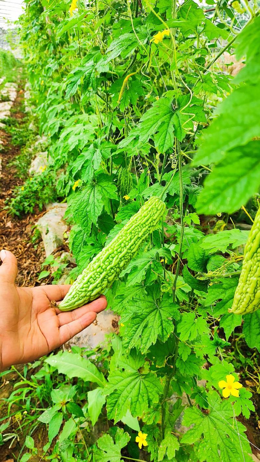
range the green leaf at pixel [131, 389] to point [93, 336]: 16.9 in
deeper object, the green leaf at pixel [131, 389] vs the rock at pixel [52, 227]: the rock
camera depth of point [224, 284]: 16.4 in
